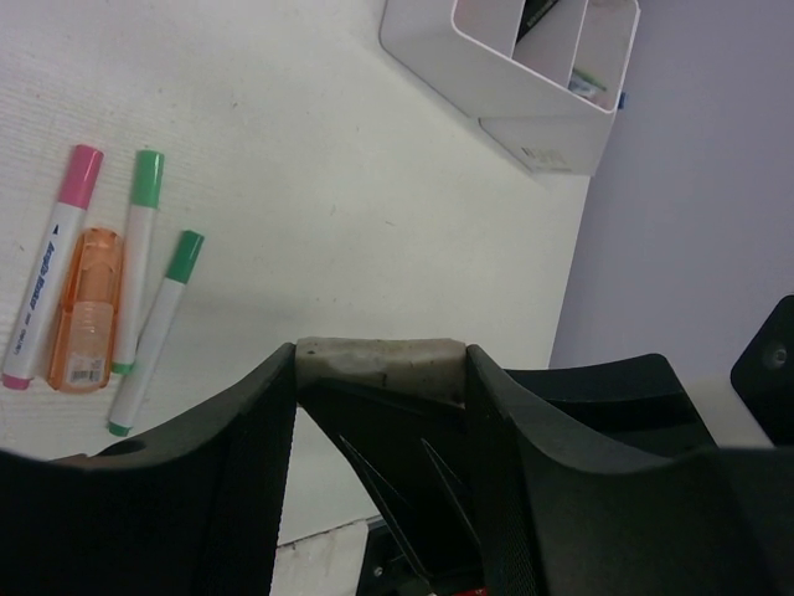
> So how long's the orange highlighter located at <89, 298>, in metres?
Best guess, 0.084 m.
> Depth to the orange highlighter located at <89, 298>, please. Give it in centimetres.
Approximately 24.2 cm.
